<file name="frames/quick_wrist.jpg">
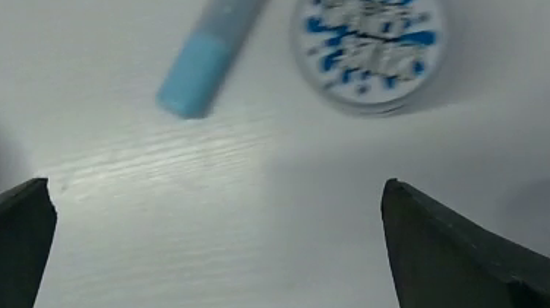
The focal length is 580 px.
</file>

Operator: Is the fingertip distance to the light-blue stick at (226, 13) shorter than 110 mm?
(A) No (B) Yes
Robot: A
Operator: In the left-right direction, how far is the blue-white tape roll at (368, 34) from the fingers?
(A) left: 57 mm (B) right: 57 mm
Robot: B
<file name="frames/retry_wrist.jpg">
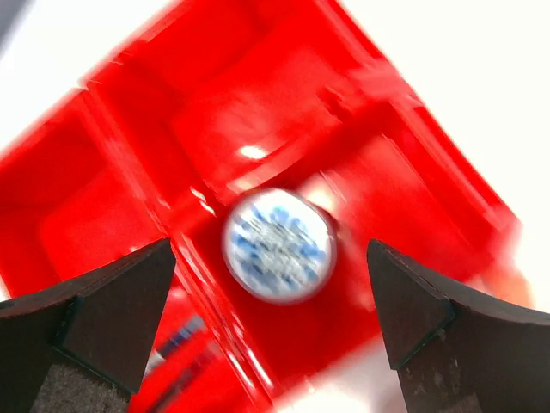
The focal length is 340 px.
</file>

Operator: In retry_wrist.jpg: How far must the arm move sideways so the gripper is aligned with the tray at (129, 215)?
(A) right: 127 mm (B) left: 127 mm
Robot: B
